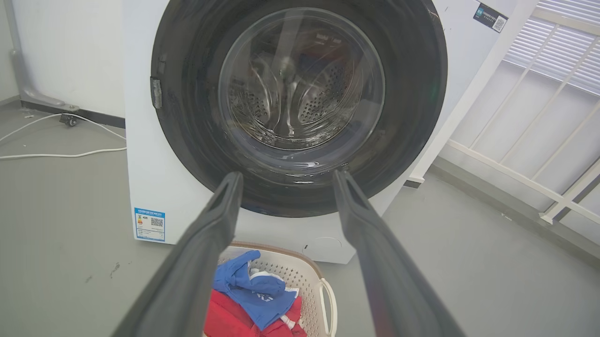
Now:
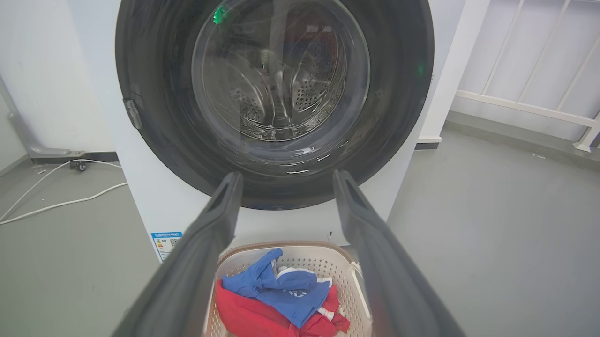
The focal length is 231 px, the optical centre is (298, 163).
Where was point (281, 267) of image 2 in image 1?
[253, 269]
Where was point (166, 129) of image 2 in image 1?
[182, 115]
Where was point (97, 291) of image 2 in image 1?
[63, 253]
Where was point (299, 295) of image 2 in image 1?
[266, 299]
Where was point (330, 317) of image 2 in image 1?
[290, 326]
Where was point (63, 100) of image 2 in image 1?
[72, 52]
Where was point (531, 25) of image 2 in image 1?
[527, 97]
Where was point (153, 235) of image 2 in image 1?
[135, 209]
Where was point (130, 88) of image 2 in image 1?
[158, 68]
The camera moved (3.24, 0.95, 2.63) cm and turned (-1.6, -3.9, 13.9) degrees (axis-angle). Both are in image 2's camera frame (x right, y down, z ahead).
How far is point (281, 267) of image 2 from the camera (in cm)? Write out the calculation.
Same point in image 1: (253, 269)
Lens distortion: small
Corrected for the turn = (253, 269) rotated by (1.6, 3.9, -13.9) degrees = (295, 266)
Parallax in x = 295 - 281 = 14 px
Pixels from centre = 295 - 298 = -3 px
Depth = (focal length · move right - pixels from centre · move ahead) / parallax = (231 · 3.24 - (-3) · 2.63) / 14 = (748.44 - (-7.89)) / 14 = 756.33 / 14 = 54.0 cm
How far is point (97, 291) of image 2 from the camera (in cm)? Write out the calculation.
Same point in image 1: (63, 253)
Lens distortion: too large to triangulate
Estimated depth ≈ 54.7 cm
